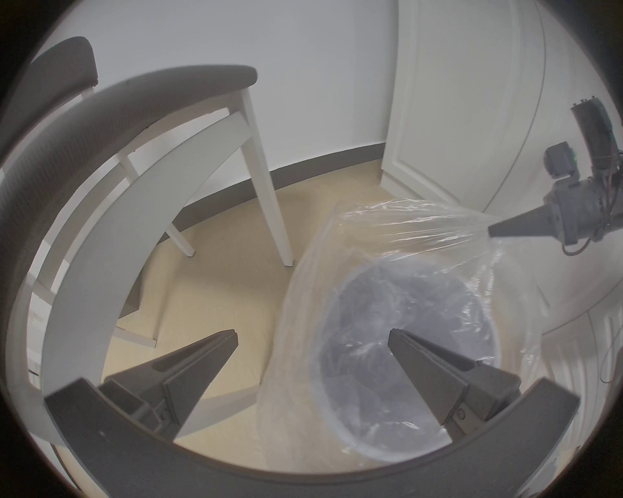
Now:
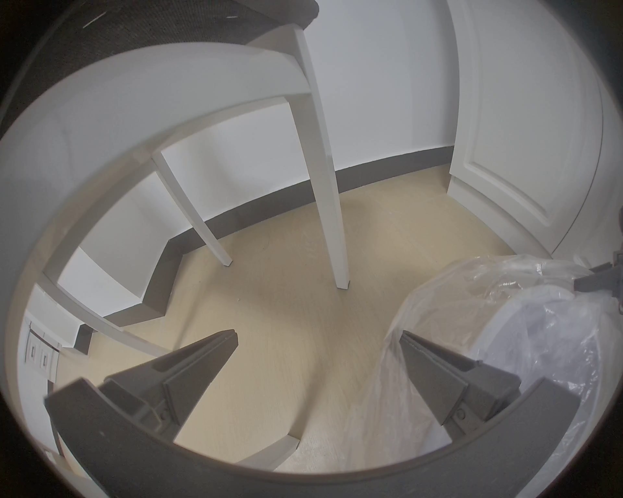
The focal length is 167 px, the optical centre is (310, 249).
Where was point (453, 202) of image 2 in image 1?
[384, 192]
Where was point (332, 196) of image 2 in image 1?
[270, 198]
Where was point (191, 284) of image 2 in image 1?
[160, 276]
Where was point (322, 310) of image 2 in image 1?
[274, 284]
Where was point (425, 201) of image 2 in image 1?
[360, 192]
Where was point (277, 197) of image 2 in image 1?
[232, 191]
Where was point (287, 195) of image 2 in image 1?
[241, 189]
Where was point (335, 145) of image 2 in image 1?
[282, 144]
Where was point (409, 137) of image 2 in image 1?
[350, 136]
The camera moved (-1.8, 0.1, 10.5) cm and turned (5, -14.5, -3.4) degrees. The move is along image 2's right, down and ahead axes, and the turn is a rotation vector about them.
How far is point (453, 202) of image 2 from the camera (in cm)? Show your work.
Match in image 1: (384, 192)
Lens distortion: too large to triangulate
Estimated depth ≈ 46.2 cm
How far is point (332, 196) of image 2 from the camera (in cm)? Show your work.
Match in image 1: (270, 198)
Lens distortion: small
With the camera's turn undone = (270, 198) rotated by (-5, 14.5, 3.4) degrees = (316, 214)
Disparity in y = 214 − 196 = 18 px
Pixels from centre = 214 − 249 = -35 px
Depth = (focal length × move down − pixels from centre × move ahead) ÷ disparity = (167 × 0.1 − (-35) × 10.5) ÷ 18 = (16.7 − (-367.5)) ÷ 18 = 384.2 ÷ 18 = 21.3 cm
